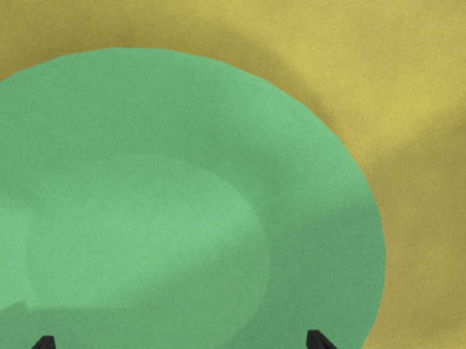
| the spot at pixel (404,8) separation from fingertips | 15.2 centimetres |
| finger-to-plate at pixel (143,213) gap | 5.9 centimetres |
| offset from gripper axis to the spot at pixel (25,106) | Left by 5.9 centimetres, up by 8.1 centimetres |
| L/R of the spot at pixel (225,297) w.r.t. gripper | Right |
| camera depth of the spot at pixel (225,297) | 19.5 centimetres |
